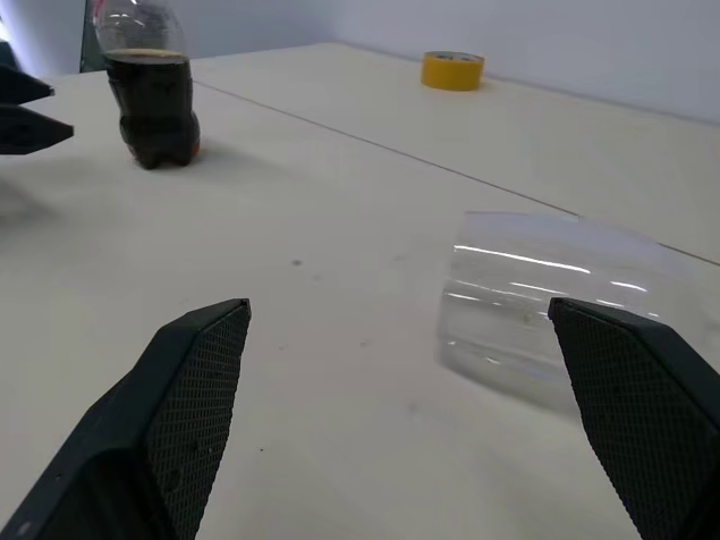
| nearer item, the spot at (456,60) vs the spot at (486,310) | The spot at (486,310) |
| the spot at (677,255) camera distance | 28.1 cm |
| distance between the spot at (197,389) and the spot at (185,464) | 1.1 cm |
